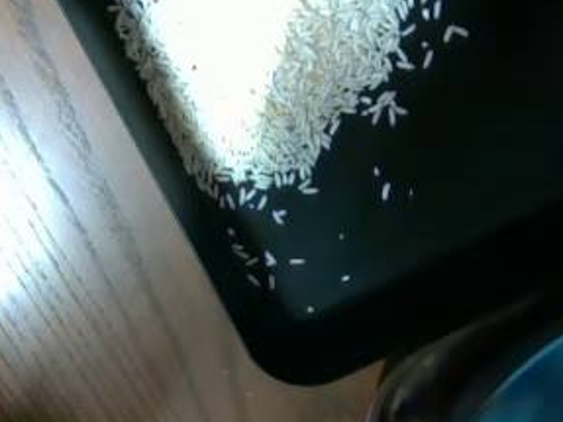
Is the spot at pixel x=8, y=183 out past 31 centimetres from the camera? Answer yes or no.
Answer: No
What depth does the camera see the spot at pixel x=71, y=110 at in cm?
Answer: 24.3 centimetres
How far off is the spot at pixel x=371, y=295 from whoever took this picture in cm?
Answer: 27.1 centimetres
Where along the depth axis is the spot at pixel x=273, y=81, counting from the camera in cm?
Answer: 24.8 centimetres
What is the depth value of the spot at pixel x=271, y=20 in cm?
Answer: 24.3 centimetres
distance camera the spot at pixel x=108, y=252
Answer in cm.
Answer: 25.6 centimetres
